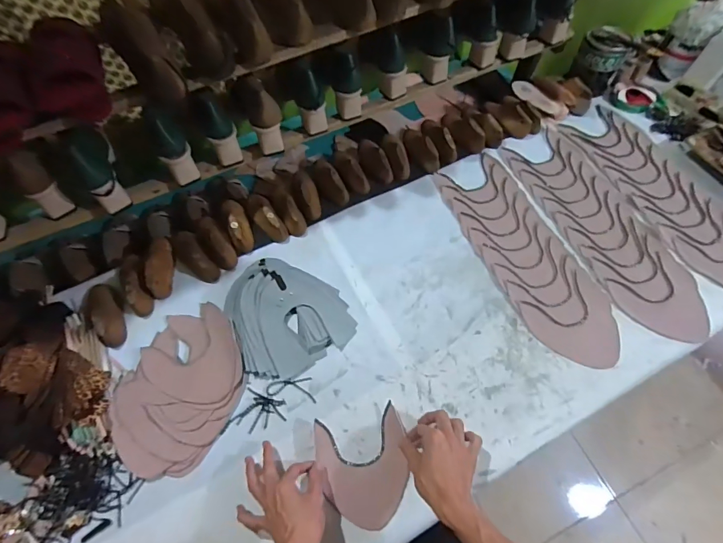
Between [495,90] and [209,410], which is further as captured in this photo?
[495,90]

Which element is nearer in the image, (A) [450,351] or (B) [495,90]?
(A) [450,351]

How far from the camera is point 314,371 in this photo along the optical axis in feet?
2.306

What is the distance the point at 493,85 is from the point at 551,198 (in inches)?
19.74

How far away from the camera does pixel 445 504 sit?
486mm

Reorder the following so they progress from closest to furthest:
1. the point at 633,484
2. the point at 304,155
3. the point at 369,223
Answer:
the point at 369,223
the point at 304,155
the point at 633,484

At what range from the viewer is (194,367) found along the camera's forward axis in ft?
2.301

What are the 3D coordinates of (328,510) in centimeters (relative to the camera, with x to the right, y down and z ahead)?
(-5.0, 36.4, 59.7)

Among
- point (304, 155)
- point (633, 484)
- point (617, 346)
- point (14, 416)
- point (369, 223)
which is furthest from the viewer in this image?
point (633, 484)

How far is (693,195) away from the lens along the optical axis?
85.9cm

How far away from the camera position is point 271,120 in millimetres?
743

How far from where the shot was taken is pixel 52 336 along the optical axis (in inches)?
27.45

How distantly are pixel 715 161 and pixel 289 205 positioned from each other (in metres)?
0.921

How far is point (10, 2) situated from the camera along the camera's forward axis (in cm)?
72.1

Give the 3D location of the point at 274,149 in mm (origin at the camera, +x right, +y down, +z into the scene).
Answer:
(-176, -247, 792)

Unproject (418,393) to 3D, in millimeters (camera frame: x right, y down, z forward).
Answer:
(99, 212, 683)

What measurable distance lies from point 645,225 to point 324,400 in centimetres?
74.5

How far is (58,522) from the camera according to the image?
590 millimetres

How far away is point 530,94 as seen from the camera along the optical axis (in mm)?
1004

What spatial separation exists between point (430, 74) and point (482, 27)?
14.5 centimetres

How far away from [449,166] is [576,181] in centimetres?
28.4

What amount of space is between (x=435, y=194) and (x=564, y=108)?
430 millimetres

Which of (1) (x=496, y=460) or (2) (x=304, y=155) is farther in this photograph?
(2) (x=304, y=155)
